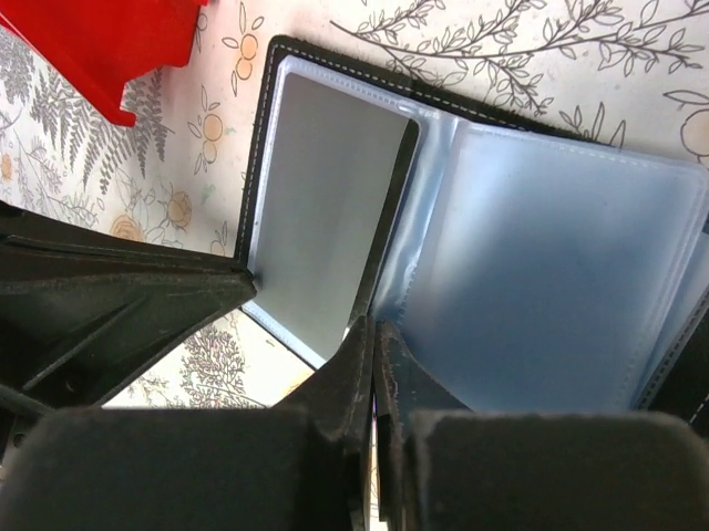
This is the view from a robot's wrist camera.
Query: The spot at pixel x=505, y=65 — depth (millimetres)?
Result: 121 millimetres
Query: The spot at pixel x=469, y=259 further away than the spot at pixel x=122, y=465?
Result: Yes
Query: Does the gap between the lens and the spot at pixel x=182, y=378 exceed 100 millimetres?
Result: Yes
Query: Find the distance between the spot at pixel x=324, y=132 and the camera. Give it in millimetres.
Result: 150 millimetres
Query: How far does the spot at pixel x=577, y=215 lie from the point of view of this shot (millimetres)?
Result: 105 millimetres
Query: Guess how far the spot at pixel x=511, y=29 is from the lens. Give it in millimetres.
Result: 119 millimetres
